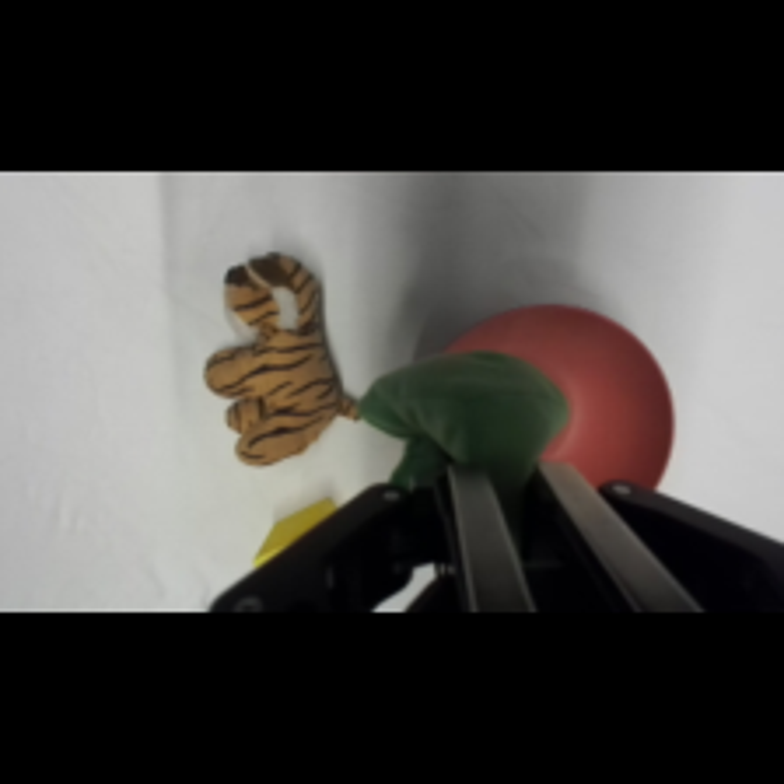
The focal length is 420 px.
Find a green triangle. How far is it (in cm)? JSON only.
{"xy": [463, 411], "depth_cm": 13.0}
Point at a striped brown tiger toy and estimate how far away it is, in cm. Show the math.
Position in the image: (278, 362)
Opposite edges: (242, 264), (297, 452)
Size in the image = sqrt((297 - 242)^2 + (452 - 264)^2) = 196 px
True size ≈ 12.5 cm
Depth = focal length * true size / size in the image = 420 * 12.5 / 196 = 26.8 cm
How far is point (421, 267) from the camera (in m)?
0.31
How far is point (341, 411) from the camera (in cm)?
31.5
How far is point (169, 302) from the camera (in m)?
0.32
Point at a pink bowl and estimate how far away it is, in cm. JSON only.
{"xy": [614, 383], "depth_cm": 29.1}
